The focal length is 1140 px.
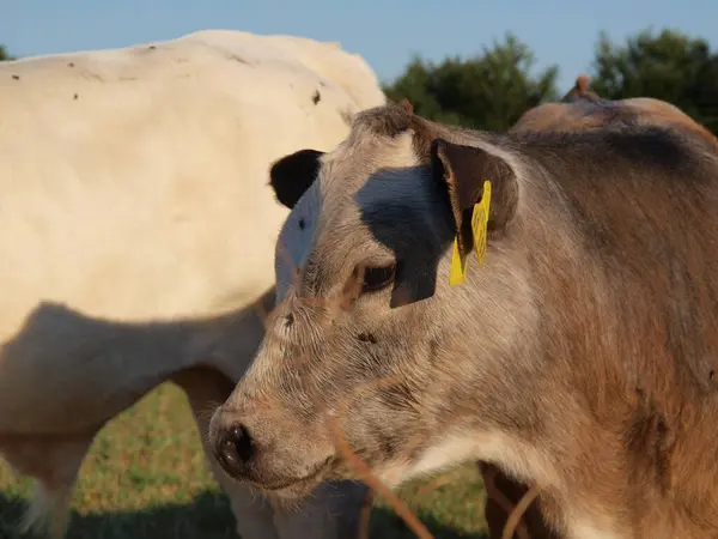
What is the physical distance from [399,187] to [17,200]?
1.51m

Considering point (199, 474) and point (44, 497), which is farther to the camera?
point (199, 474)

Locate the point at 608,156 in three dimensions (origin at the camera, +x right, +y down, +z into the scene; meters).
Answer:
(0.70, -0.32, 3.20)

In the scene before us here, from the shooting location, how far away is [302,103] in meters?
4.07

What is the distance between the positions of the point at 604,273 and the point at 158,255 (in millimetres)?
1555

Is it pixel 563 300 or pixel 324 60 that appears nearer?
pixel 563 300

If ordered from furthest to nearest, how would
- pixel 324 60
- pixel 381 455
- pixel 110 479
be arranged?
pixel 110 479 → pixel 324 60 → pixel 381 455

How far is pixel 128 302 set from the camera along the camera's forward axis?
12.2 ft

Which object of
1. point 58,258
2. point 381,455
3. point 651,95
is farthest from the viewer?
point 651,95

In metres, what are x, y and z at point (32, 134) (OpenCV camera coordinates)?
(-1.07, -0.44, 3.71)

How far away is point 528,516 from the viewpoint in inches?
121

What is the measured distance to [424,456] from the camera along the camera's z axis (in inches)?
108

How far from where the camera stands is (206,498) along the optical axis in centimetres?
577

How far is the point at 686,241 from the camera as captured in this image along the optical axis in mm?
3066

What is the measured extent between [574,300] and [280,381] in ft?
2.49

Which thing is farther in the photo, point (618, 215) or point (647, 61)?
point (647, 61)

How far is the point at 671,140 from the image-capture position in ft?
11.2

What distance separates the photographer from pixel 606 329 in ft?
9.28

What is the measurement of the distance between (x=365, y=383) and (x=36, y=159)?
1.62 metres

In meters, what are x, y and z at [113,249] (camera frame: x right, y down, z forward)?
(-0.80, -0.06, 3.68)

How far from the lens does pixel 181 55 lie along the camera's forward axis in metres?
4.06

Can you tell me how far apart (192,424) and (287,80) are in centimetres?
377

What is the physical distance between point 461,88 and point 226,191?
19.4 metres
